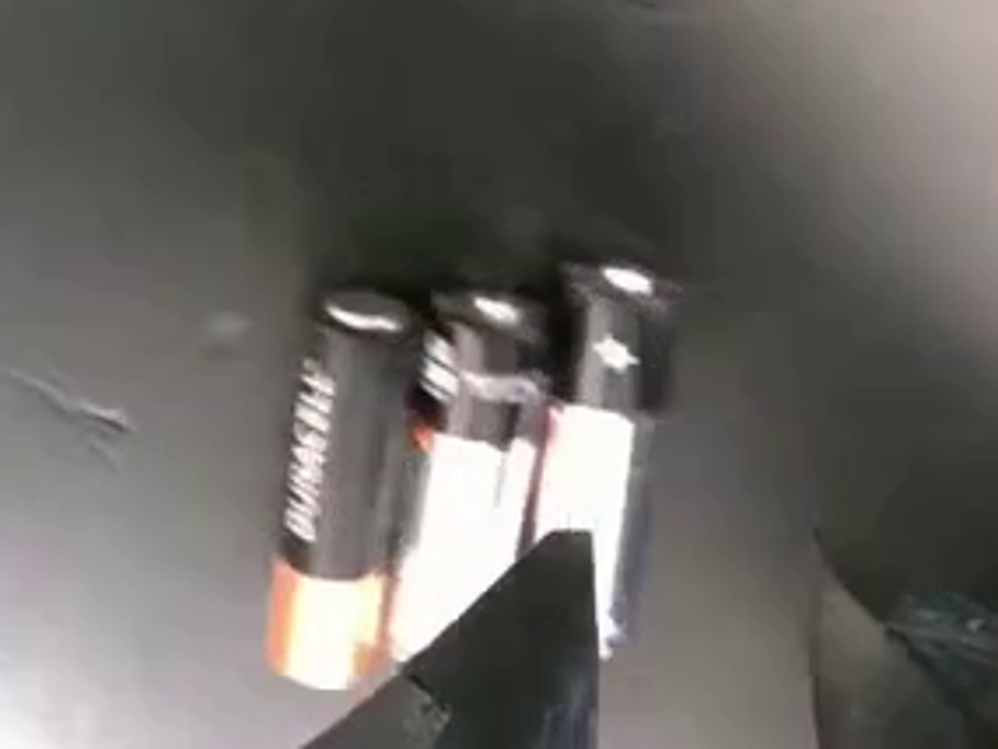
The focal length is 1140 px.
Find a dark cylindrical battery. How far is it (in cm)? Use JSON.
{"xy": [488, 334], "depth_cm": 12.5}
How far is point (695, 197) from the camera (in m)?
0.132
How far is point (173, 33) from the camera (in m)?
0.117
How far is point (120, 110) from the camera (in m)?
0.120
